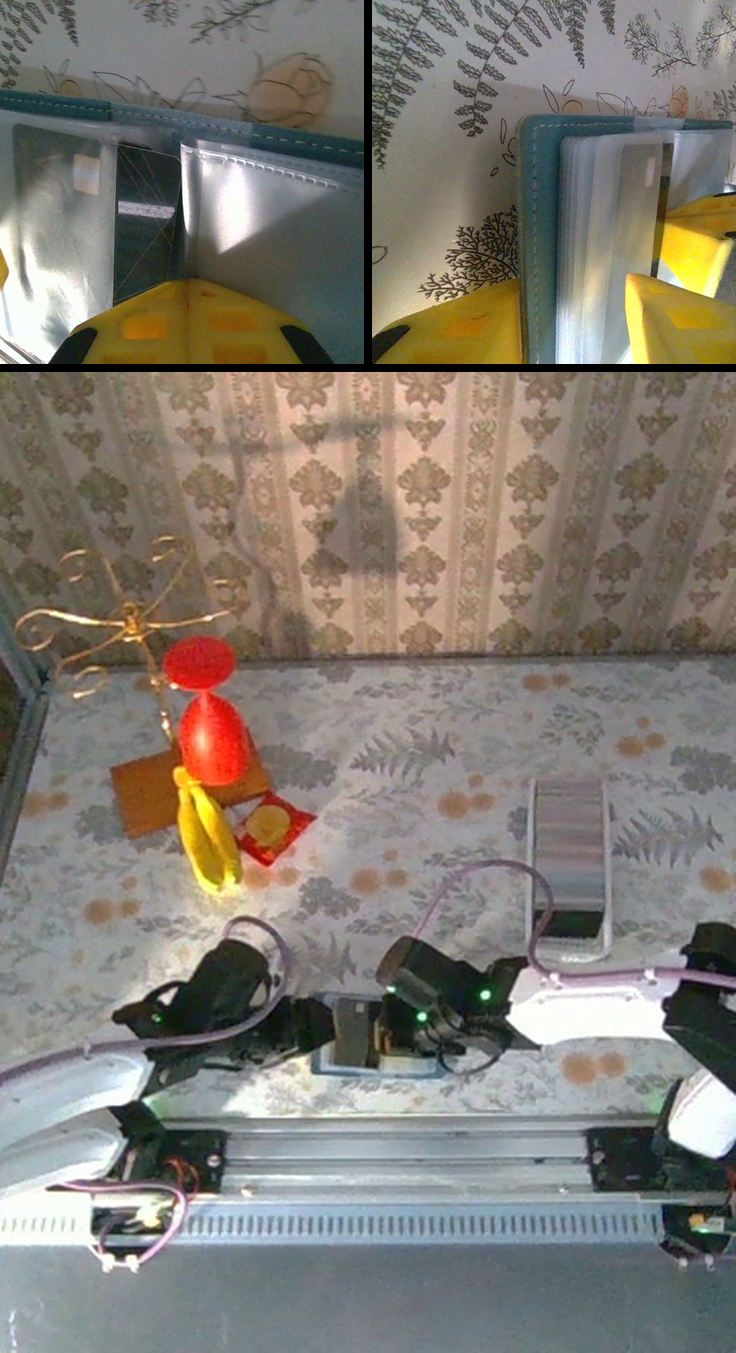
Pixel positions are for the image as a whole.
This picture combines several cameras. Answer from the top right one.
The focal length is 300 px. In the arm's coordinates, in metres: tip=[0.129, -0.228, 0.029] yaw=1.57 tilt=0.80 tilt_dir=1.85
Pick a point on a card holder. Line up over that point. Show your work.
Card holder: at (530, 227)
Spot straight below the gripper: (577, 290)
Gap right in the image ≈ -0.015 m
Gap up in the image ≈ 0.025 m
Image right, in the arm's axes = (cos(yaw), sin(yaw)) = (cos(1.57), sin(1.57)) = (0.001, 1.000)
Image up, in the arm's axes = (-sin(yaw), cos(yaw)) = (-1.000, 0.001)
Move = gap right · image right + gap up · image up = -0.015 · (0.001, 1.000) + 0.025 · (-1.000, 0.001) = (-0.025, -0.015) m
Goal = tip + move = (0.129, -0.228) + (-0.025, -0.015) = (0.104, -0.243) m
Length of the move = √((-0.025)² + (-0.015)²) = 0.029 m
Lined up to begin with (within 0.02 m)? 0.029 ≥ 0.02, so no
